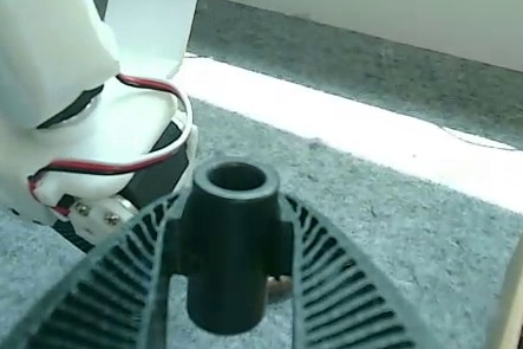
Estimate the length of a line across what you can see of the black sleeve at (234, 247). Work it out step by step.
Physical size ≈ 4.0 cm
Opposite edges: (234, 160), (234, 334)
Size in pixels = 334 - 160 = 174 px
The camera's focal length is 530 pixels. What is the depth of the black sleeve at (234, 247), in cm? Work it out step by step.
Distance = focal length · physical size / size in pixels = 530 · 4.0 / 174 = 12.2 cm
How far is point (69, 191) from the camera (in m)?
0.151
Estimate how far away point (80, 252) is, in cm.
26.7
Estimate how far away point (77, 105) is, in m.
0.154
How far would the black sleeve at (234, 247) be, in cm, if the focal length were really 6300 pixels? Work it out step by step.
Distance = focal length · physical size / size in pixels = 6300 · 4.0 / 174 = 144.8 cm
